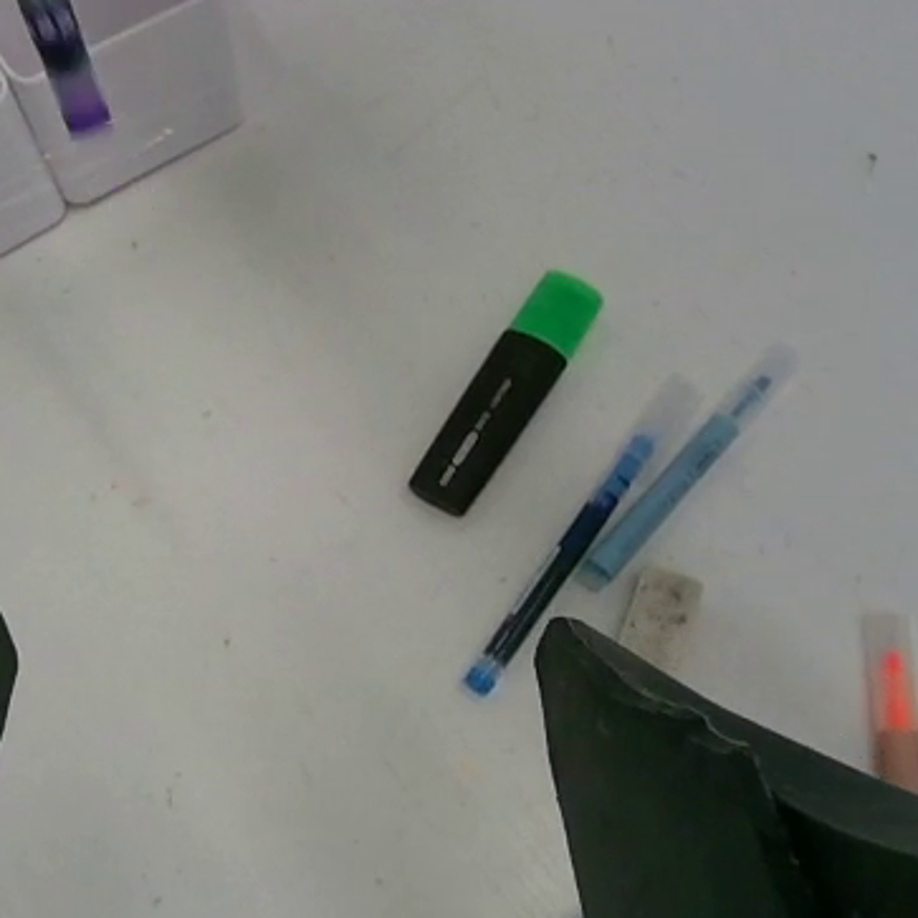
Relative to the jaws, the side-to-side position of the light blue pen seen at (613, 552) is 0.108 m to the right.
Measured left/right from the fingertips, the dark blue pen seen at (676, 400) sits 0.140 m to the right.
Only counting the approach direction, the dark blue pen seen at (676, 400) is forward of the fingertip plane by 0.190 m.
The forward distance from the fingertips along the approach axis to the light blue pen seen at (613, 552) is 0.128 m.
